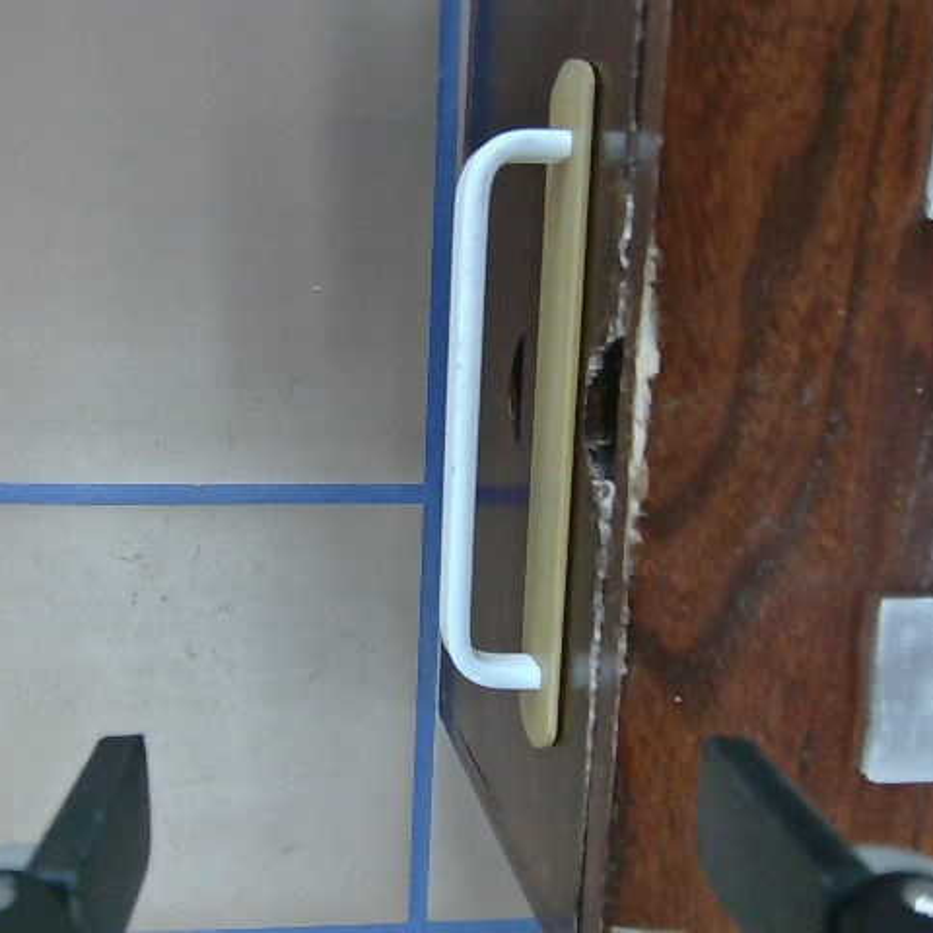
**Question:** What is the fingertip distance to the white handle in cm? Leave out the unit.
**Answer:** 16.9

